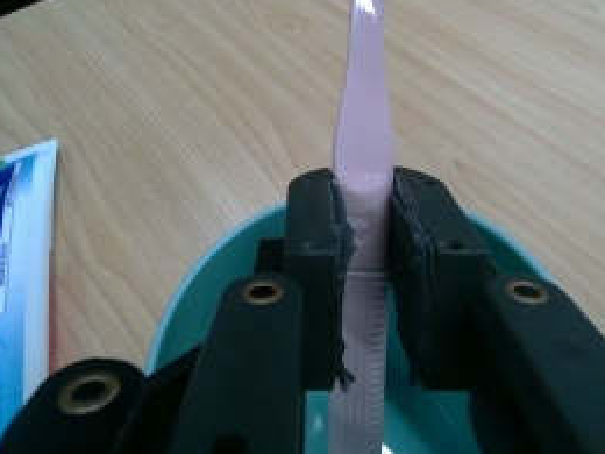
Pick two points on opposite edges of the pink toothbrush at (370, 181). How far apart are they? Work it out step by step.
True size ≈ 1.0 cm
Edge pixels: (335, 181), (391, 182)
Size in pixels = √((391 - 335)² + (182 - 181)²) = 56 px
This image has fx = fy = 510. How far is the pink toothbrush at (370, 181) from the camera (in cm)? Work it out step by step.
Distance = focal length × true size / size in pixels = 510 × 1.0 / 56 = 9.1 cm
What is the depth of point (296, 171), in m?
0.261
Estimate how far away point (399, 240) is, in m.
0.089
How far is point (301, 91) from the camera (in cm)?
30.0
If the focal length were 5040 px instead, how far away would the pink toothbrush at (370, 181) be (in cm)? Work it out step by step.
Distance = focal length × true size / size in pixels = 5040 × 1.0 / 56 = 90.0 cm
